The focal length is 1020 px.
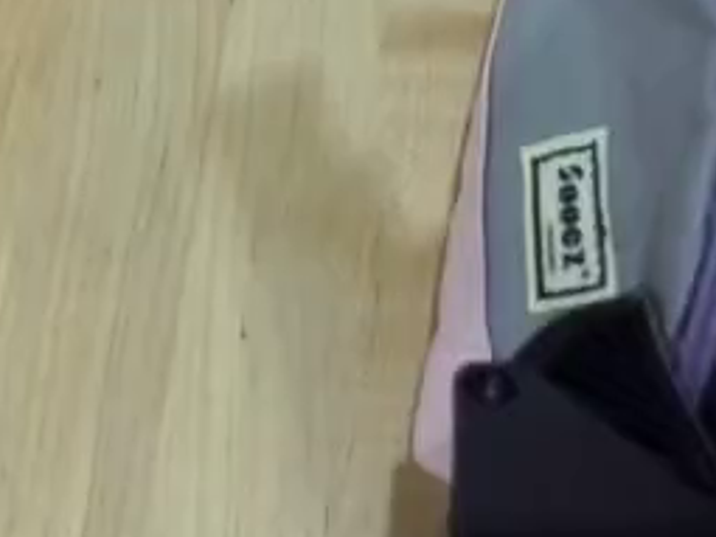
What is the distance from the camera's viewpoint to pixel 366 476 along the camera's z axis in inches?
10.10

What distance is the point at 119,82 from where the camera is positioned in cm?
29.8

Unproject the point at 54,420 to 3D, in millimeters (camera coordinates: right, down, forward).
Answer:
(-75, 38, 263)

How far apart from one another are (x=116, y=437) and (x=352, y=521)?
0.063 m

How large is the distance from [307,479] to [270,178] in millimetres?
84

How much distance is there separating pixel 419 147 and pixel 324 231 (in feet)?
0.122

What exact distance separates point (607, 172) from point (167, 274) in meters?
0.125

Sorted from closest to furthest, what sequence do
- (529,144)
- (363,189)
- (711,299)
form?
(711,299) → (529,144) → (363,189)

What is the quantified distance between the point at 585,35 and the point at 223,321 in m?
0.119

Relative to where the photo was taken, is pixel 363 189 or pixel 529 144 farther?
pixel 363 189

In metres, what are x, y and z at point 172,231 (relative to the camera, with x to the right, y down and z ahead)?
(-0.050, -0.010, 0.281)

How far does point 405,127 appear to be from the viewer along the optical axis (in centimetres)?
29.1

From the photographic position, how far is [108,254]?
27.9 cm

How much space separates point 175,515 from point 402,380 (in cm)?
6.5

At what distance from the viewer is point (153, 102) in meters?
0.295

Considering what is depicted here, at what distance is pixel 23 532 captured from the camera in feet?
0.833

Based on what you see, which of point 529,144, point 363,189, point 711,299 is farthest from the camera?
point 363,189

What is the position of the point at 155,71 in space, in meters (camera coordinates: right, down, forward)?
(-0.057, -0.057, 0.299)

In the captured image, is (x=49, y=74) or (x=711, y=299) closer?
(x=711, y=299)

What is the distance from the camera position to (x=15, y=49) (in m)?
0.302

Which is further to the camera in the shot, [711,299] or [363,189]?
[363,189]

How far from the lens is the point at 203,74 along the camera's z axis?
0.979ft

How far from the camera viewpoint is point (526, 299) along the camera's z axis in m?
0.213
